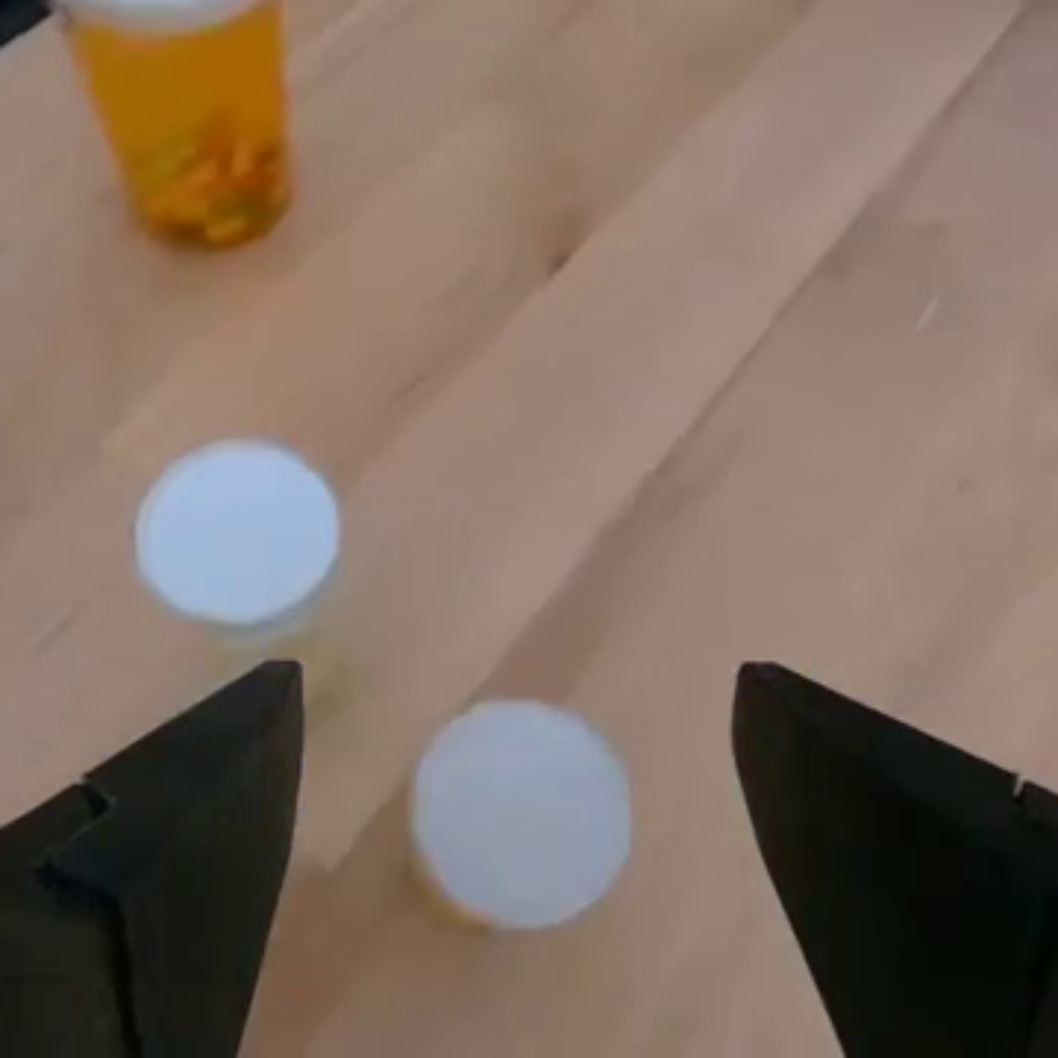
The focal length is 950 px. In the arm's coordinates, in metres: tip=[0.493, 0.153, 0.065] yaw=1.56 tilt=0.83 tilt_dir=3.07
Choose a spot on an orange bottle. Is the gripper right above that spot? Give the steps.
Orange bottle: at (186, 116)
Going straight down, the gripper lands at: (524, 711)
Gap right in the image ~ -0.059 m
Gap up in the image ~ 0.122 m
Image right, in the arm's axes = (cos(yaw), sin(yaw)) = (cos(1.56), sin(1.56)) = (0.011, 1.000)
Image up, in the arm's axes = (-sin(yaw), cos(yaw)) = (-1.000, 0.011)
Move = gap right * image right + gap up * image up = -0.059 * (0.011, 1.000) + 0.122 * (-1.000, 0.011) = (-0.123, -0.058) m
New position = tip + move = (0.493, 0.153) + (-0.123, -0.058) = (0.370, 0.095) m
Distance to move = sqrt((-0.123)**2 + (-0.058)**2) = 0.136 m
Lined up (within 0.02 m)? 0.136 >= 0.02, so no
